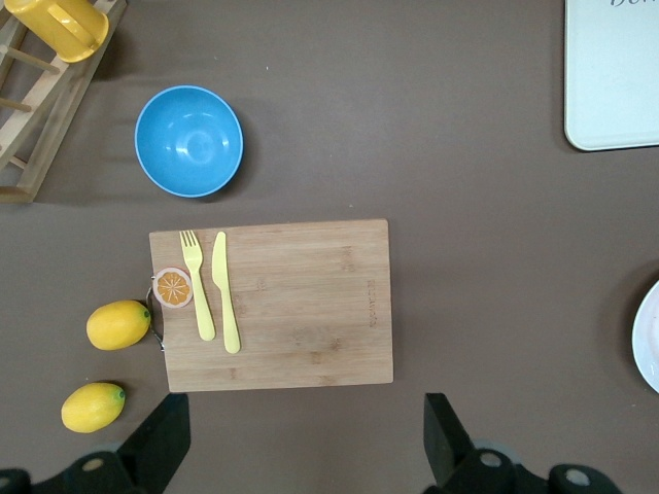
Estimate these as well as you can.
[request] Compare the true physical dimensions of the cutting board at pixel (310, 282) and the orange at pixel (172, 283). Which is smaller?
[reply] the orange
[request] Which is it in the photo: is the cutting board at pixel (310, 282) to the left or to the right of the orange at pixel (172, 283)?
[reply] right
